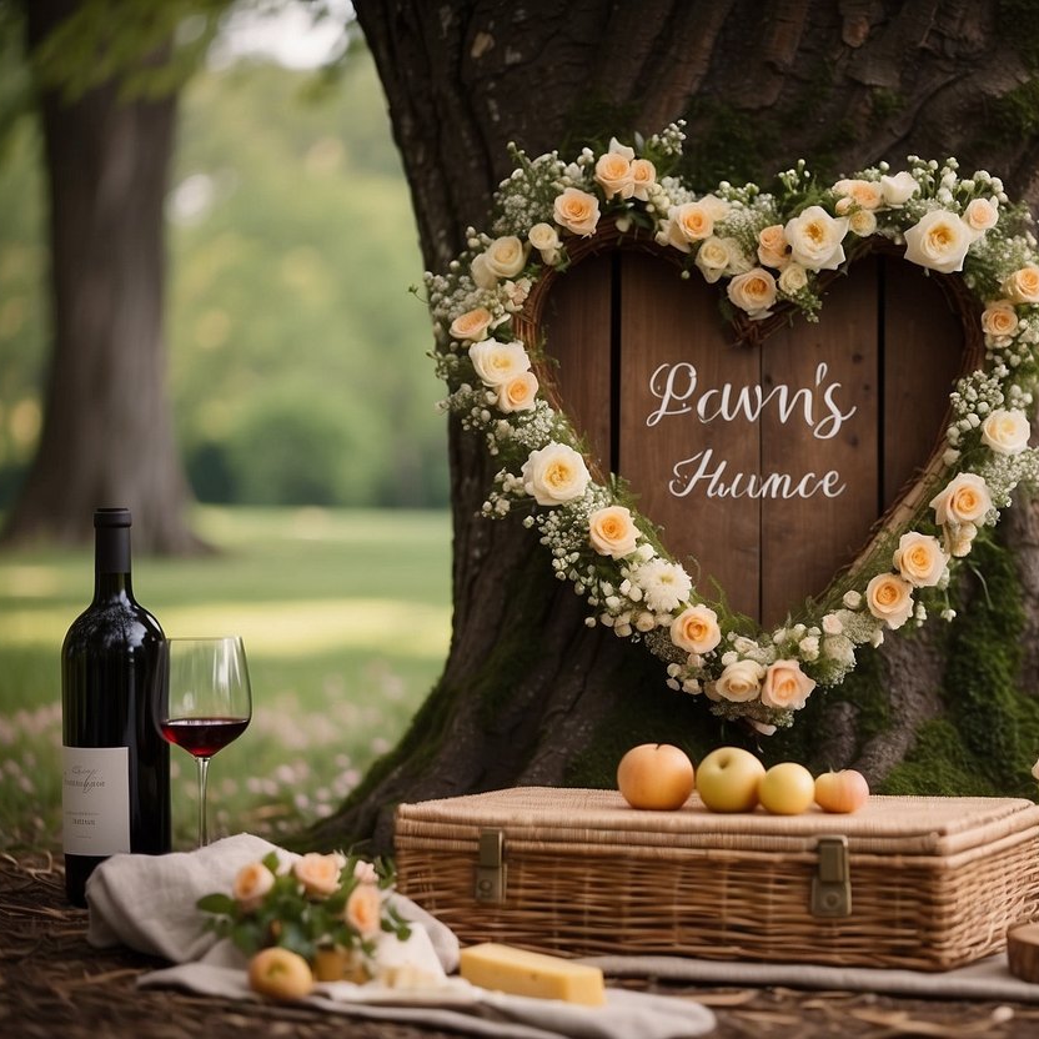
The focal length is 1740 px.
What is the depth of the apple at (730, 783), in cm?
324.4
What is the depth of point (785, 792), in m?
3.19
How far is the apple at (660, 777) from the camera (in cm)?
330.5
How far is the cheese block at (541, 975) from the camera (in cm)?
281.4
